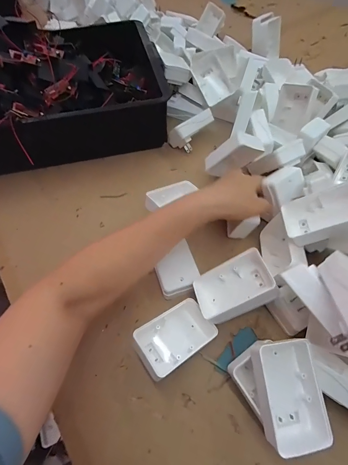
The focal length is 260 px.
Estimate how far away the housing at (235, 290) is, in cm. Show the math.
Edges: (199, 309), (269, 272)
Physical span ≈ 9.4 cm
Apparent span = √((269 - 199)² + (309 - 272)²) = 79 px
Distance from the camera = focal length · physical span / apparent span = 260 · 9.4 / 79 = 30.9 cm
